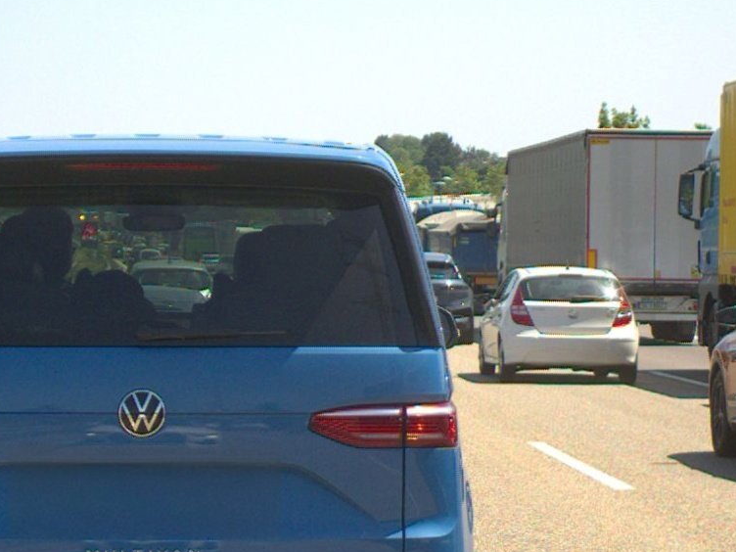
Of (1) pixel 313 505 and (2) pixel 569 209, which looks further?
(2) pixel 569 209

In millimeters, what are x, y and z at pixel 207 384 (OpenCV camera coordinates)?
(-439, 293, 9126)

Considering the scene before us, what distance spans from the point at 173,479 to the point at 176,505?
2.9 inches

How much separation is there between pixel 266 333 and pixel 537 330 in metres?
33.3

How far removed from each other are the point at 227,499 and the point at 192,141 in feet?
3.80

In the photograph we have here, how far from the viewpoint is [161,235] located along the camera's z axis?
9225 mm

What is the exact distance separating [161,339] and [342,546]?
0.75 metres

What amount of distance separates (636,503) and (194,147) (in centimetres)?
1197

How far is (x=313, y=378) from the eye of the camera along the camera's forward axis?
919cm

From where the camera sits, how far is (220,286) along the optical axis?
364 inches

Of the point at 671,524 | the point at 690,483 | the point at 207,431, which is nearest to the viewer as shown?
the point at 207,431

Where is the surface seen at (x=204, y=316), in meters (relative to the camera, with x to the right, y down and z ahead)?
(-0.45, 0.11, 9.18)

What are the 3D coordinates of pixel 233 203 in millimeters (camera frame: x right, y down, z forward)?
(-372, -201, 9288)

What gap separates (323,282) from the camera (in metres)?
9.22

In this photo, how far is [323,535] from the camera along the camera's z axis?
9204mm

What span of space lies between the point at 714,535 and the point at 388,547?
995cm

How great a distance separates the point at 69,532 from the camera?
9135 millimetres

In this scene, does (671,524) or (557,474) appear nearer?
(671,524)

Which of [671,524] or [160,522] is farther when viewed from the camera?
[671,524]

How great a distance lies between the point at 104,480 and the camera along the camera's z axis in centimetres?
917

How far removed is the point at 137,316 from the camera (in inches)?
366

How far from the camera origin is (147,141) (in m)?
9.77

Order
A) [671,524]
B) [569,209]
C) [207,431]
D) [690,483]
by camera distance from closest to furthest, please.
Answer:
[207,431] → [671,524] → [690,483] → [569,209]
